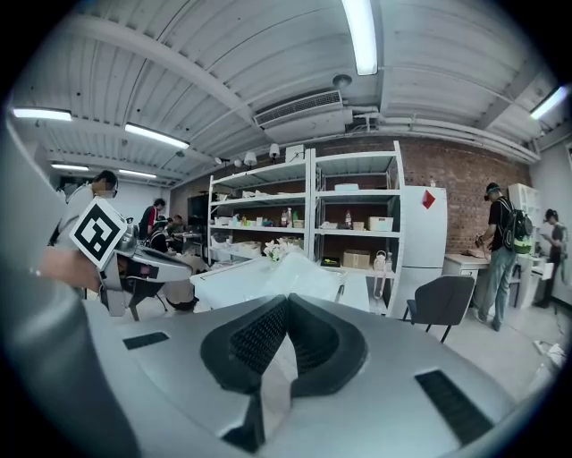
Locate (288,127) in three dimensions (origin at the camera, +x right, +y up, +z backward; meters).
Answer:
(0.024, 1.581, -1.799)

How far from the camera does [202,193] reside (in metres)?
2.981

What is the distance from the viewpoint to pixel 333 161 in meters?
1.492

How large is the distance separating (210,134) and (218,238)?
7.318ft

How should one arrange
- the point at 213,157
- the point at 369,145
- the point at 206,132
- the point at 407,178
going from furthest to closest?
the point at 213,157 > the point at 206,132 > the point at 369,145 > the point at 407,178

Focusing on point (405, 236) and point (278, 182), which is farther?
point (278, 182)

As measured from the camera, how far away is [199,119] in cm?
177.5

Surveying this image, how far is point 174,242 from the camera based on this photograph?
2.744 meters

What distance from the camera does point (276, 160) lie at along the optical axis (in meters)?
2.474

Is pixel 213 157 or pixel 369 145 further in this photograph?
pixel 213 157

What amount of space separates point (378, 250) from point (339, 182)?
117.8 cm

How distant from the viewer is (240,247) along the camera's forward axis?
6.734 ft

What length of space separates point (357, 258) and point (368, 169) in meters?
1.237

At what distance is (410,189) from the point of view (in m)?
1.079

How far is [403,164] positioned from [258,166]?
8.651 ft

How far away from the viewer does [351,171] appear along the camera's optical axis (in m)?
1.756

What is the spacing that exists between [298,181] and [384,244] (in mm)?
1705

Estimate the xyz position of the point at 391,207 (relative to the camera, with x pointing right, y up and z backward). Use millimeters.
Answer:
(1402, 293, -1545)

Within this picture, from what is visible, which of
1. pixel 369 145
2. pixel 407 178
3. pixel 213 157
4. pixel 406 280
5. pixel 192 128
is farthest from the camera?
pixel 213 157

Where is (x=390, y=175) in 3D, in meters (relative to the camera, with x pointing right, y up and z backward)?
(1.487, 0.777, -1.591)

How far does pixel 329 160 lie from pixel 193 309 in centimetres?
233.6

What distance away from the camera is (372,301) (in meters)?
1.308

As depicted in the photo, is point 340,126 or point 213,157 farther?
point 213,157
